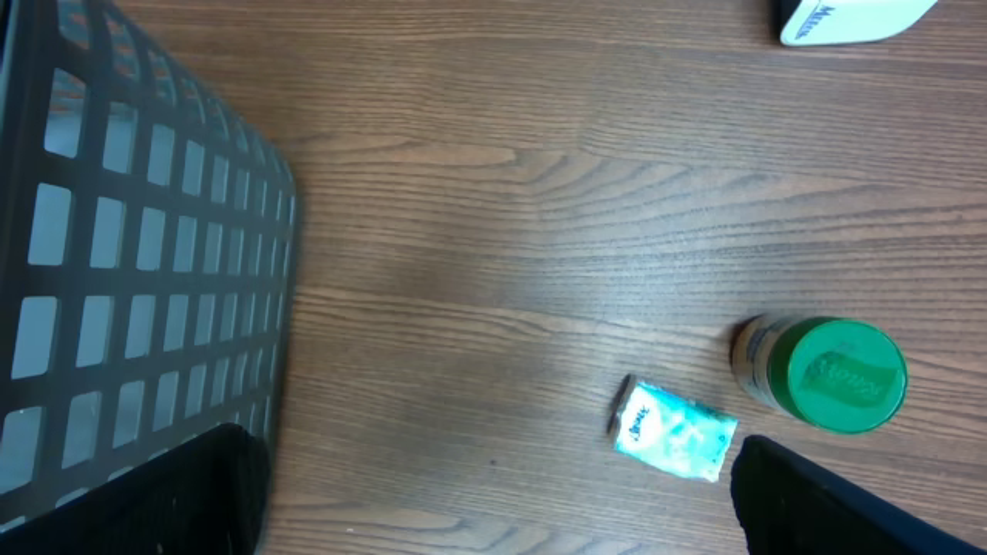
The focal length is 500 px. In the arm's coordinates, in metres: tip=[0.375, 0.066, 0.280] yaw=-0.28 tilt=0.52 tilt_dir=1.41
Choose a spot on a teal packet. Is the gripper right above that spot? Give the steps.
Teal packet: pixel (670, 430)
Where the gripper would land: (519, 345)
Error right in the picture ≈ 0.104 m
Error up in the picture ≈ -0.055 m
Picture right, in the arm's axes = (cos(yaw), sin(yaw)) = (cos(-0.28), sin(-0.28)) = (0.961, -0.276)
Picture up, in the arm's axes = (-sin(yaw), cos(yaw)) = (0.276, 0.961)
Move = error right * picture right + error up * picture up = 0.104 * (0.961, -0.276) + (-0.055) * (0.276, 0.961) = (0.085, -0.082) m
Goal = tip + move = (0.375, 0.066) + (0.085, -0.082) = (0.460, -0.016) m
Length of the move = sqrt(0.085^2 + (-0.082)^2) = 0.118 m
Lined up (within 0.02 m)? 0.118 >= 0.02, so no
